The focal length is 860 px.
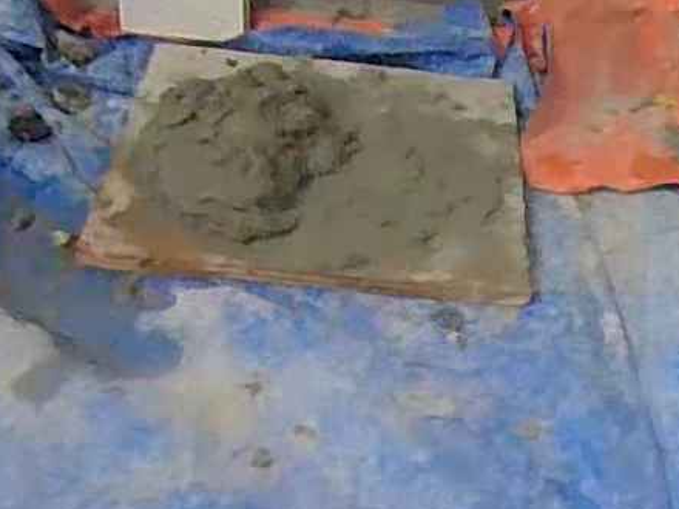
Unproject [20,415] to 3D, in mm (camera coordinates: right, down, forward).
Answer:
(-256, 134, 735)

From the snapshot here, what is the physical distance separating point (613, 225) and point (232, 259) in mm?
401

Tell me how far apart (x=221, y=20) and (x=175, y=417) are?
0.580 metres

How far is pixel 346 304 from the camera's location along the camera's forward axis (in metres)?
0.805

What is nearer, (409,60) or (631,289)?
(631,289)

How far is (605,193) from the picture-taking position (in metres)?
0.927

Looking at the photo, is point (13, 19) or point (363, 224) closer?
point (363, 224)

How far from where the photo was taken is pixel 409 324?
2.585 ft

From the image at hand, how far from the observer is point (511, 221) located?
885 mm

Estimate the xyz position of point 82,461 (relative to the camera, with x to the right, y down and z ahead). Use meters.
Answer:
(-0.202, 0.167, 0.709)

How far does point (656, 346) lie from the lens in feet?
2.563

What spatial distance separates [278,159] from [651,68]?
1.544ft

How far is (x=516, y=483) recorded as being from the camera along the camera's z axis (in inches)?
26.56

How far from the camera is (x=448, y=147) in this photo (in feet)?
3.115

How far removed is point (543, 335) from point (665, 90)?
412 millimetres

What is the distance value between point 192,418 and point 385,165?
349 mm

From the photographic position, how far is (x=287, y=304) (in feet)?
2.609

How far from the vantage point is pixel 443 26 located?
41.74 inches

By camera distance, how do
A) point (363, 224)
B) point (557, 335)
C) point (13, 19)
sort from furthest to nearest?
point (13, 19) > point (363, 224) > point (557, 335)

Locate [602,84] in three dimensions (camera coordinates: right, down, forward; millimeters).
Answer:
(311, -200, 993)

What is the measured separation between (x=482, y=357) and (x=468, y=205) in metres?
0.192

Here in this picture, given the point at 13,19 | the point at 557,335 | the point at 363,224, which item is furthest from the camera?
the point at 13,19

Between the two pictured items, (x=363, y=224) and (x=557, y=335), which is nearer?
(x=557, y=335)
